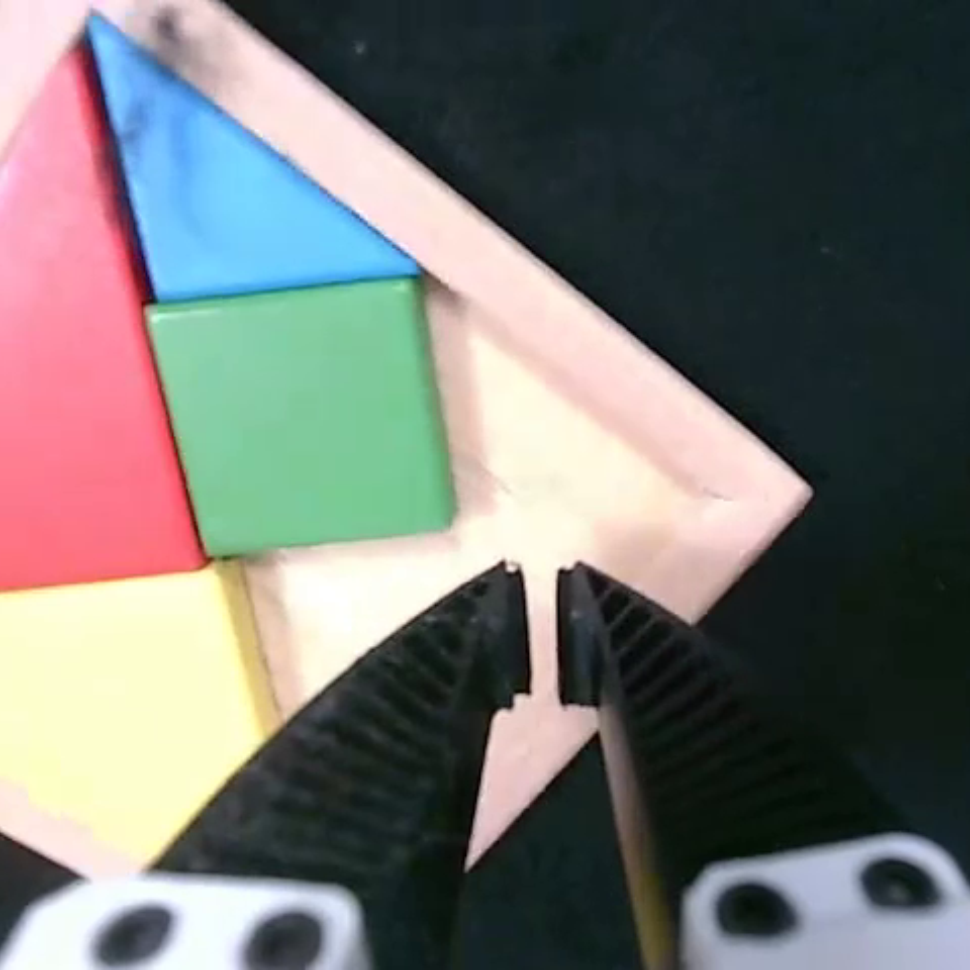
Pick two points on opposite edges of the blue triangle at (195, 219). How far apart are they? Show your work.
Actual size ≈ 2.4 cm
Edges: (150, 278), (258, 139)
Size in the image = sqrt((258 - 150)^2 + (278 - 139)^2) = 176 px
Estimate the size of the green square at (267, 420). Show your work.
Actual size ≈ 3.7 cm
Edges: (175, 432), (438, 400)
Size in the image = sqrt((438 - 175)^2 + (432 - 400)^2) = 265 px
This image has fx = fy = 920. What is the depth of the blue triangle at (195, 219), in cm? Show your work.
Depth = focal length * actual size / size in the image = 920 * 2.4 / 176 = 12.5 cm
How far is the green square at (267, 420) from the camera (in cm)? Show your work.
Depth = focal length * actual size / size in the image = 920 * 3.7 / 265 = 12.8 cm
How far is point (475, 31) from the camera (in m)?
0.12
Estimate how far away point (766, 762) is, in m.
0.09
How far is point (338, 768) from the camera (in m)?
0.09
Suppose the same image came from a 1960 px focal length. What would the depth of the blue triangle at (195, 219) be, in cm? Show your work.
Depth = focal length * actual size / size in the image = 1960 * 2.4 / 176 = 26.7 cm
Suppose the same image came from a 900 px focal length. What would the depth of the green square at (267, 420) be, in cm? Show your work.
Depth = focal length * actual size / size in the image = 900 * 3.7 / 265 = 12.6 cm
